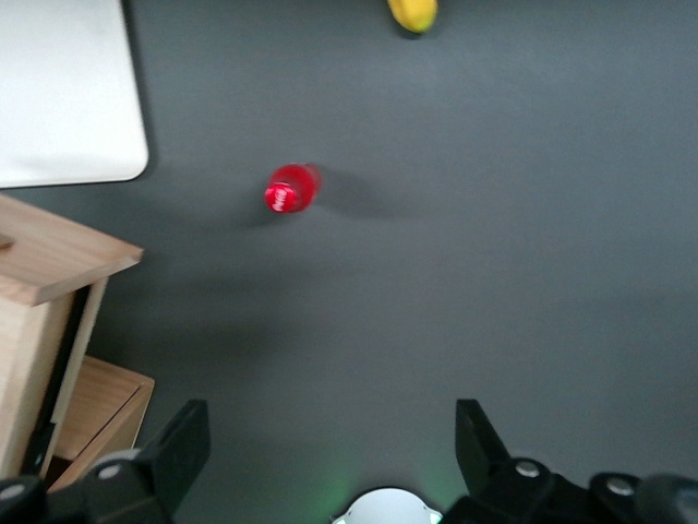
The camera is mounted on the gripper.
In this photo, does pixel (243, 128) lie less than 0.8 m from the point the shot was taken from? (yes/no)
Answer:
yes
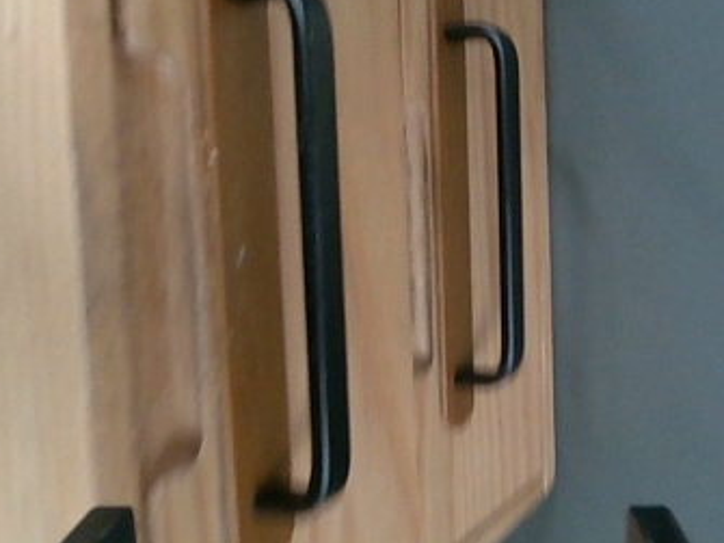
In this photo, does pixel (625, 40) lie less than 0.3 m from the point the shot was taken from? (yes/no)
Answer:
no
